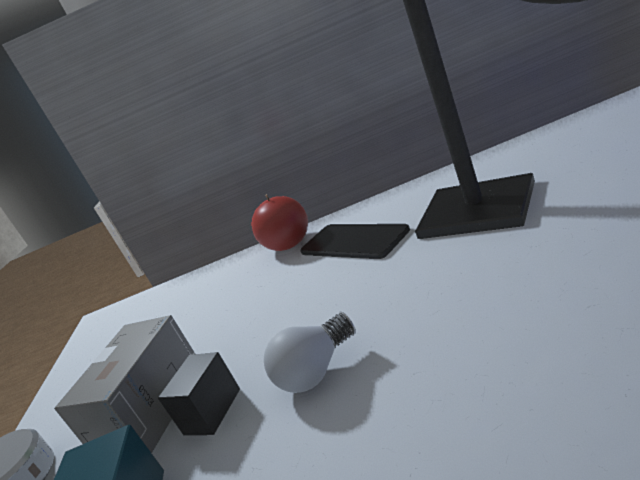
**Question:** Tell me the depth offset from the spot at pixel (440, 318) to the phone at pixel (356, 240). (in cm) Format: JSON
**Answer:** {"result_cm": 19.4}

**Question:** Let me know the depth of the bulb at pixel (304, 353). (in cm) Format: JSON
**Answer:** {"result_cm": 45.9}

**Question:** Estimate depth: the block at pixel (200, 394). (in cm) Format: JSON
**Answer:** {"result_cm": 47.7}

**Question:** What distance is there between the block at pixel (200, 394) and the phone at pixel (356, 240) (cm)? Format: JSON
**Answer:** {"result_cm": 30.2}

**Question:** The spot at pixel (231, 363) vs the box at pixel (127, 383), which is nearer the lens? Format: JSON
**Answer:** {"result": "box at pixel (127, 383)"}

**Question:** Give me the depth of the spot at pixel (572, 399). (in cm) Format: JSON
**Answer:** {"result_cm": 37.0}

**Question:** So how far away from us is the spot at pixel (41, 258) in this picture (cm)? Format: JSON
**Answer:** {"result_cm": 493.9}

